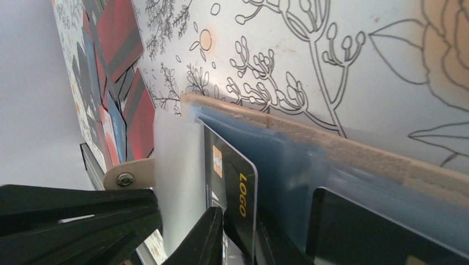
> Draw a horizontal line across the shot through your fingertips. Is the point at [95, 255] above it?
no
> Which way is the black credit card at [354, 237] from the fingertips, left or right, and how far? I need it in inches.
right 1.3 inches
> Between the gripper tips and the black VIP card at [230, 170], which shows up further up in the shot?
the black VIP card at [230, 170]
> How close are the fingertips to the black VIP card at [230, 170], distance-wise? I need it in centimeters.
about 2.4 centimeters
